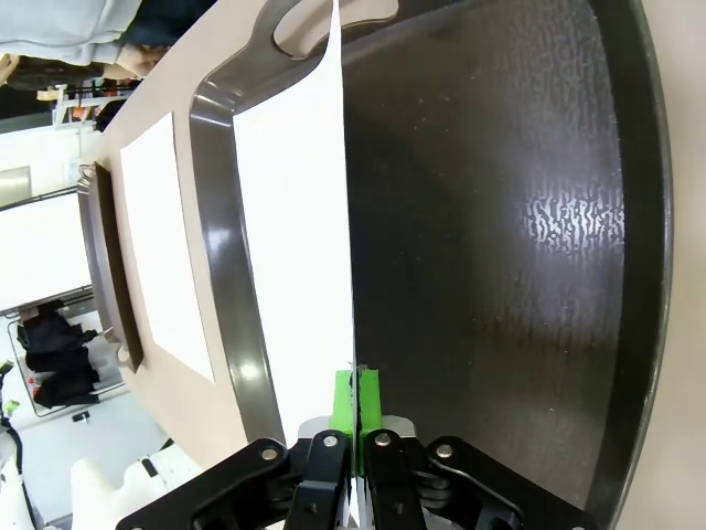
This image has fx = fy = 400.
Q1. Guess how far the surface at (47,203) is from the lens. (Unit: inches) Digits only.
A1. 120.6

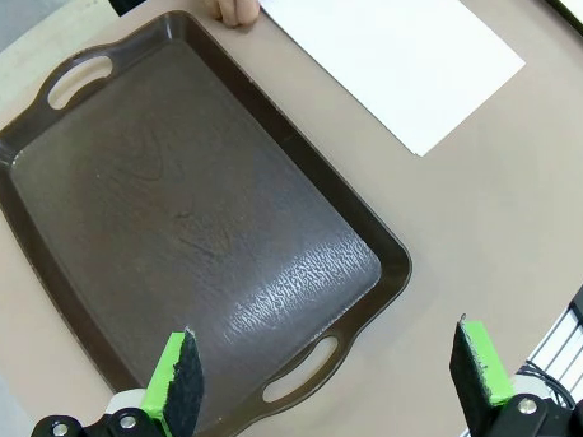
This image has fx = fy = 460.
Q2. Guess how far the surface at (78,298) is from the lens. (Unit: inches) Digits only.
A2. 16.2

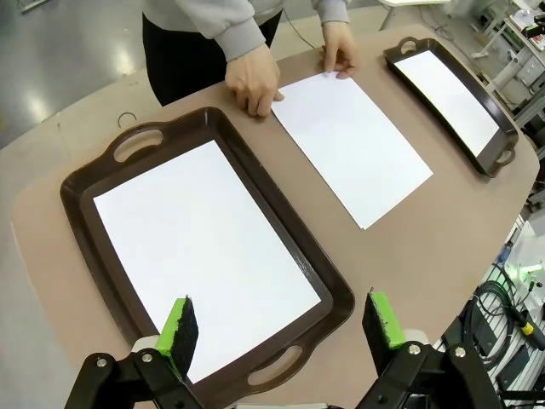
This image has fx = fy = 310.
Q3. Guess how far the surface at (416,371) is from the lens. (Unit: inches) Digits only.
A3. 3.3

